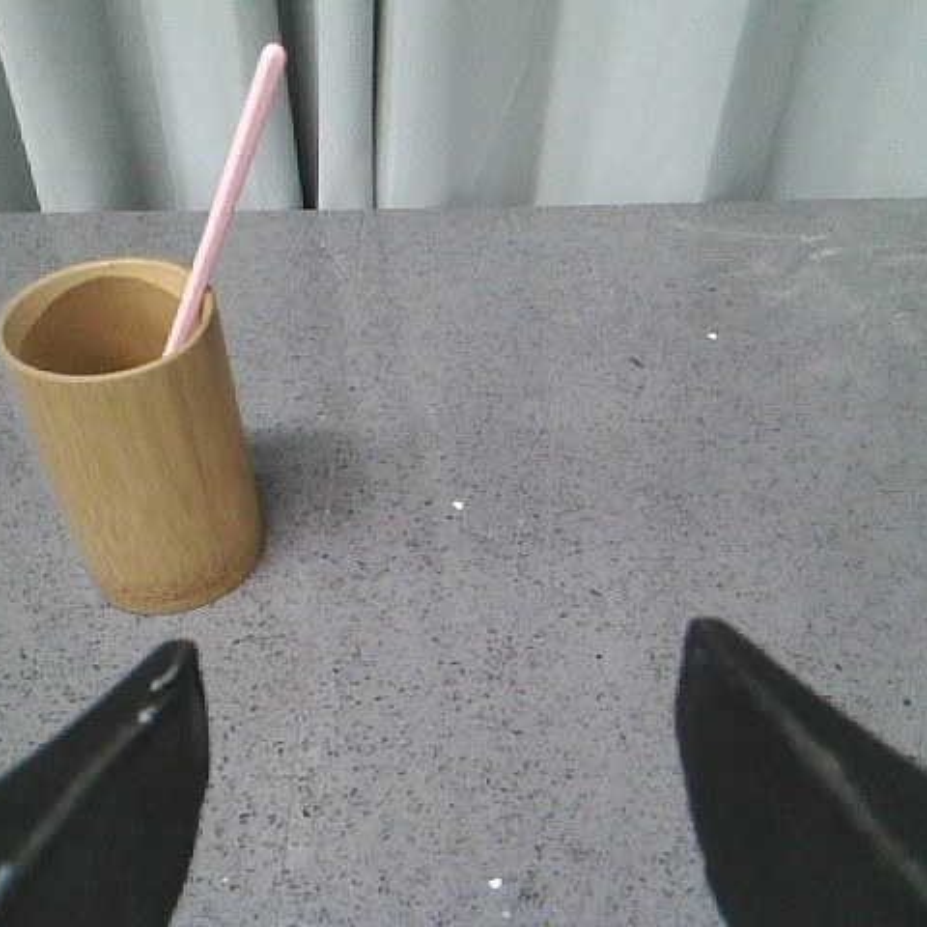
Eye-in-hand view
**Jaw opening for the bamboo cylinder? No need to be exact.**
~7 cm

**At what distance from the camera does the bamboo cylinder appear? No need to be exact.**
~34 cm

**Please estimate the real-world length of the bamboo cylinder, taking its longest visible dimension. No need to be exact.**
~15 cm

